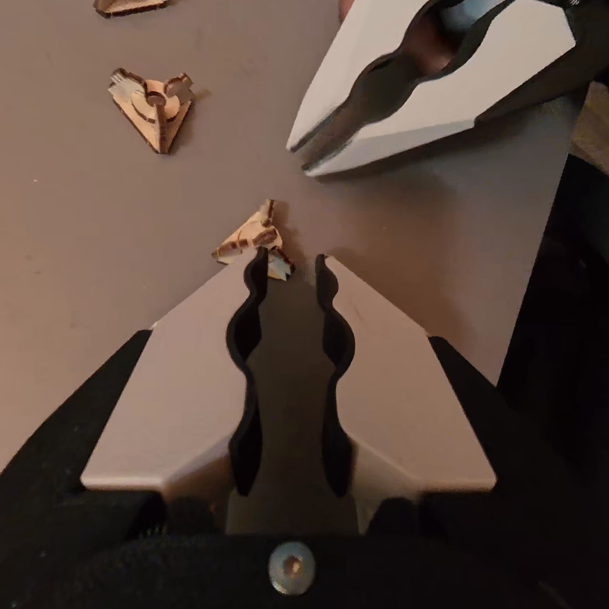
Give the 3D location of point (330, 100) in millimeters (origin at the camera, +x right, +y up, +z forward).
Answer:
(9, 73, 141)

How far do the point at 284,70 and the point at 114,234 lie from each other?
115 millimetres

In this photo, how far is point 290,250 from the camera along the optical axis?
0.566 ft

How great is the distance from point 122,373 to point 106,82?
13.3 centimetres

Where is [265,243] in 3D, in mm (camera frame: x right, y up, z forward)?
(-16, 24, 156)

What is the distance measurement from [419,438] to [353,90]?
0.392ft

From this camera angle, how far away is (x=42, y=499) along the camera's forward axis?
2.41 inches

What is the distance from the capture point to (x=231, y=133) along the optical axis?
17.3cm

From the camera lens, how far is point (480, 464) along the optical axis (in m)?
0.068

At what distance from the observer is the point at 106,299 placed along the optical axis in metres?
0.141

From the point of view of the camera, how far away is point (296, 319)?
167 millimetres

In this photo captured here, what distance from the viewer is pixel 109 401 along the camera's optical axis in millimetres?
77

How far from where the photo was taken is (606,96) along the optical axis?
1675mm

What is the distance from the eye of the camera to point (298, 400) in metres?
0.161

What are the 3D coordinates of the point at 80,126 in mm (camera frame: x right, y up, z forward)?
(-86, 68, 149)
